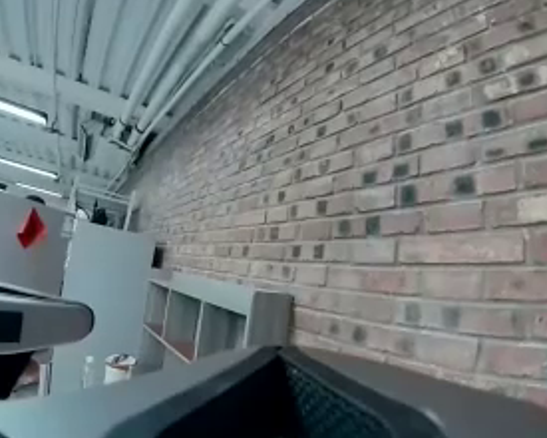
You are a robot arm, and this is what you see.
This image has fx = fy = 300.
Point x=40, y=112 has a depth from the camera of 2.51 m.
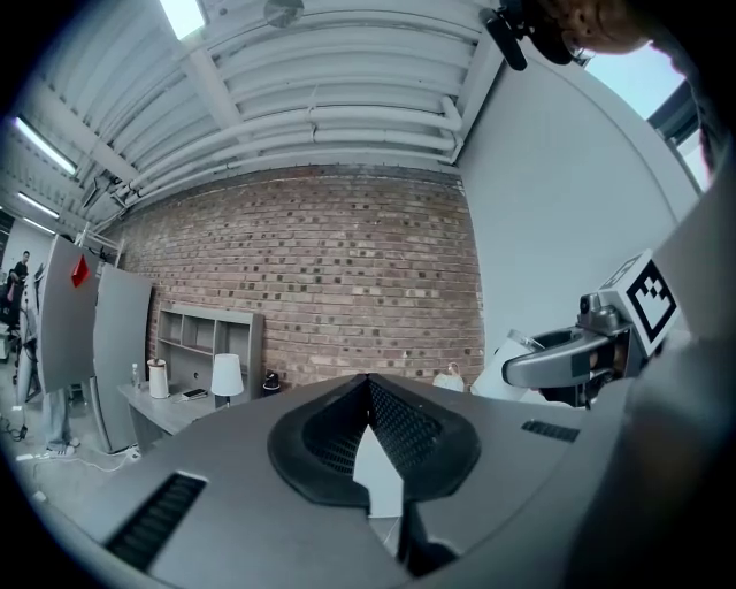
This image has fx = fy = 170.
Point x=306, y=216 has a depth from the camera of 1.09 m.
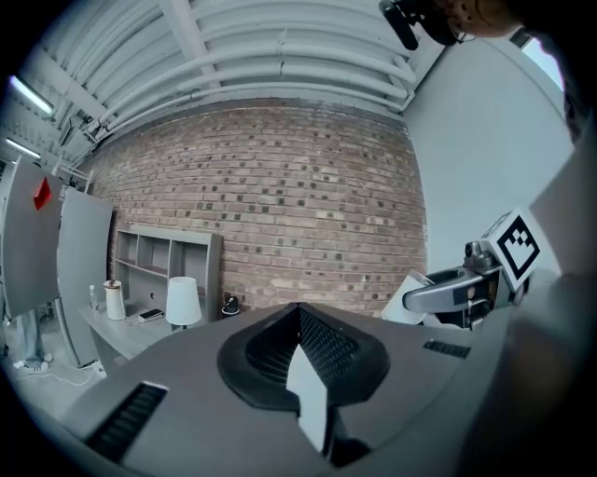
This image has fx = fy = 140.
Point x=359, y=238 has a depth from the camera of 0.79 m.
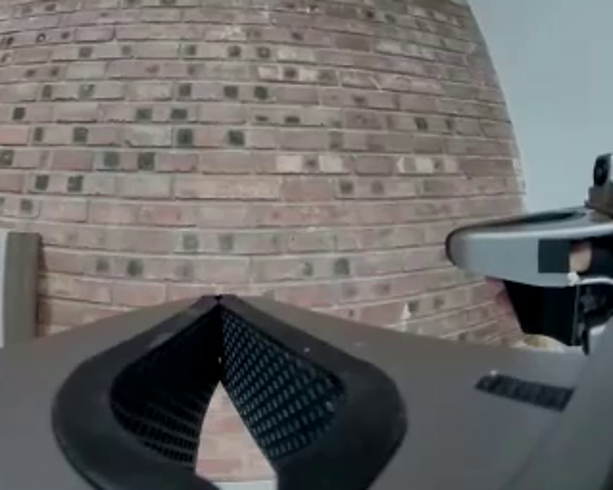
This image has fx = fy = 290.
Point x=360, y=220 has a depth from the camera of 0.70 m.
